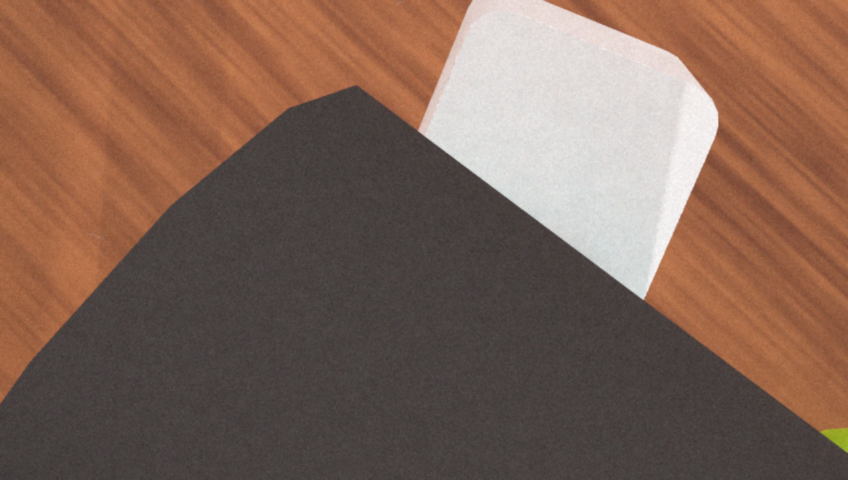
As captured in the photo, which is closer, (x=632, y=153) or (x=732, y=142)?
(x=632, y=153)

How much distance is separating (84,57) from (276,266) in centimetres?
52.4

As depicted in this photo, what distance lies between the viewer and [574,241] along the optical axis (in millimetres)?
370

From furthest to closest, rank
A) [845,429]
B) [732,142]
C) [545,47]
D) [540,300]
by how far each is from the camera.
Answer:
1. [732,142]
2. [845,429]
3. [545,47]
4. [540,300]

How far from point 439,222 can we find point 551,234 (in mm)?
22

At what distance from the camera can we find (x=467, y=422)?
0.671ft

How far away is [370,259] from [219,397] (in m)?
0.023

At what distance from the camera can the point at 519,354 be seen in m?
0.213

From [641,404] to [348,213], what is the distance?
37mm

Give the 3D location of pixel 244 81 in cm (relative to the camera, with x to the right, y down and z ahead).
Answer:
(-6.3, -5.5, 72.0)

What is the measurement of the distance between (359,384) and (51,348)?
0.100ft

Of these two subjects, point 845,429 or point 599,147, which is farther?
point 845,429

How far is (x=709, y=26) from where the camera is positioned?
0.743 meters

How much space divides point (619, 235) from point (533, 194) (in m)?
0.017

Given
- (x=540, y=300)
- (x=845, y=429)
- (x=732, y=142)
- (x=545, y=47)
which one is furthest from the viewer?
(x=732, y=142)

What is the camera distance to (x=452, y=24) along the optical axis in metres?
0.734

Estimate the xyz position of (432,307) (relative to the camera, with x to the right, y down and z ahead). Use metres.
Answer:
(0.001, 0.007, 0.213)

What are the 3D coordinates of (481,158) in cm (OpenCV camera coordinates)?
(1.0, -1.5, 36.7)

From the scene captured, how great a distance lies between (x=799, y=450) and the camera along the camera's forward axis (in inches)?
8.85

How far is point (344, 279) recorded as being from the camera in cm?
21.1

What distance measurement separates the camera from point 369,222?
0.713 ft

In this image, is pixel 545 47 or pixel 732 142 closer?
pixel 545 47

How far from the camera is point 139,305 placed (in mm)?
205
